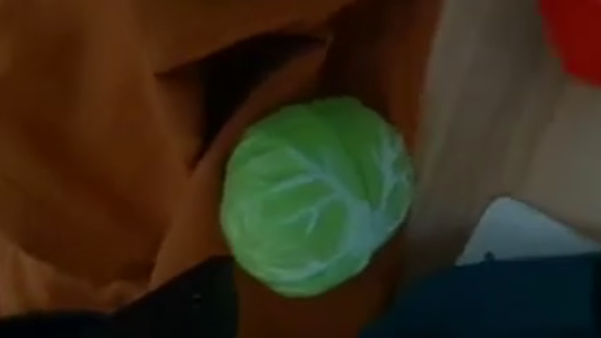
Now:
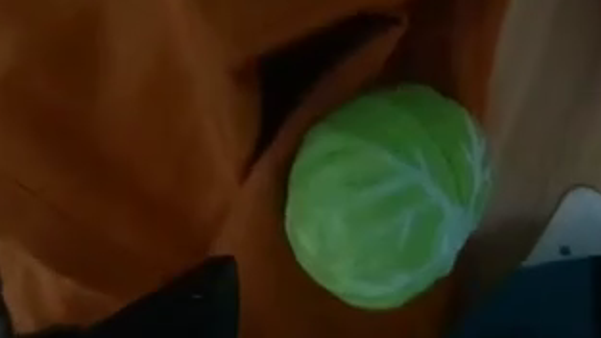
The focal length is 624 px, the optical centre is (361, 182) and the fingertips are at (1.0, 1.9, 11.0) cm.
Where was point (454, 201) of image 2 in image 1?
[360, 197]
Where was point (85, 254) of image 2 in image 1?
[60, 240]
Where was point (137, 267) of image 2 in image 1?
[106, 254]
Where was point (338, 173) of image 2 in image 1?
[257, 169]
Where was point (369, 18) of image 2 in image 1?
[293, 36]
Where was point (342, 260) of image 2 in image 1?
[260, 247]
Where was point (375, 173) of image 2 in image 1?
[285, 169]
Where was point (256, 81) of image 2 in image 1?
[200, 90]
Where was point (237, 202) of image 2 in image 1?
[182, 195]
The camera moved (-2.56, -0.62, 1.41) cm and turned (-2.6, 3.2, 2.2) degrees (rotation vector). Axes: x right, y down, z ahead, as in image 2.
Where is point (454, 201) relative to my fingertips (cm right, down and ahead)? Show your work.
In image 1: (360, 197)
Lens distortion: small
With the camera's turn undone = (360, 197) rotated by (2.6, -3.2, -2.2) degrees = (325, 169)
Disparity in x = 325 − 454 = -129 px
Pixels from centre = 325 − 361 = -36 px
Depth = (focal length × move right − pixels from centre × move ahead) / disparity = (624 × (-2.56) − (-36) × 1.41) / (-129) = (-1597.44 − (-50.76)) / (-129) = -1546.68 / (-129) = 12.0 cm
Right of the camera = (x − centre x) × depth / focal length = (454 − 361) × 12.0 / 624 = 1.8 cm
Down from the camera = (y − centre y) × depth / focal length = (201 − 182) × 12.0 / 624 = 0.4 cm
Offset = (right, down, depth) − fingertips = (1.8, 0.4, 12.0) − (1.0, 1.9, 11.0) = (0.8, -1.5, 1.0) cm
Between the fingers? no
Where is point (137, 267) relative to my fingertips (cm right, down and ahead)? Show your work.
In image 1: (106, 254)
Lens distortion: small
With the camera's turn undone = (106, 254) rotated by (2.6, -3.2, -2.2) degrees = (68, 237)
Disparity in x = 68 − 137 = -69 px
Pixels from centre = 68 − 361 = -293 px
Depth = (focal length × move right − pixels from centre × move ahead) / disparity = (624 × (-2.56) − (-293) × 1.41) / (-69) = (-1597.44 − (-413.13)) / (-69) = -1184.31 / (-69) = 17.2 cm
Right of the camera = (x − centre x) × depth / focal length = (137 − 361) × 17.2 / 624 = -6.2 cm
Down from the camera = (y − centre y) × depth / focal length = (267 − 182) × 17.2 / 624 = 2.3 cm
Offset = (right, down, depth) − fingertips = (-6.2, 2.3, 17.2) − (1.0, 1.9, 11.0) = (-7.2, 0.4, 6.2) cm
Between the fingers? no
